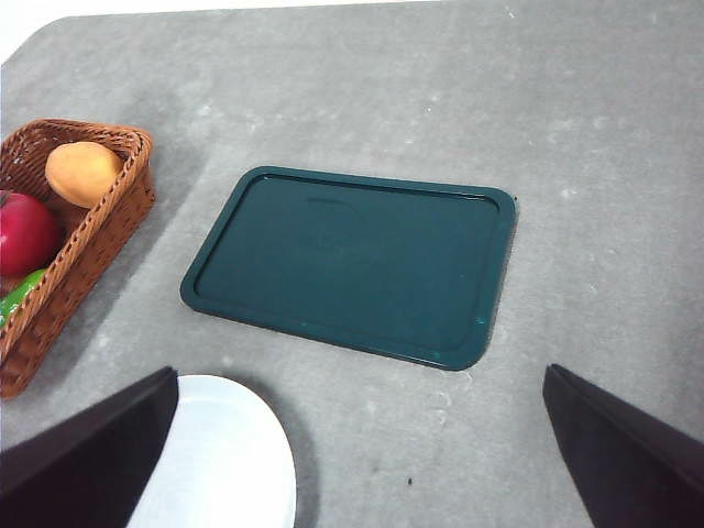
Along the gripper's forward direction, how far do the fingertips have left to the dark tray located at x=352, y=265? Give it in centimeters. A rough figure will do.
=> Approx. 28 centimeters
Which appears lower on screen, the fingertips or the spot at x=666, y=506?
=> The spot at x=666, y=506
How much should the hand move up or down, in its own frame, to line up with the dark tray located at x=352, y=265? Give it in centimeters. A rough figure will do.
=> Down 8 centimeters
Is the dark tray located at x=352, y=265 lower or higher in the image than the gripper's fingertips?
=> Higher
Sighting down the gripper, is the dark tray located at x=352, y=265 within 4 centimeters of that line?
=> No
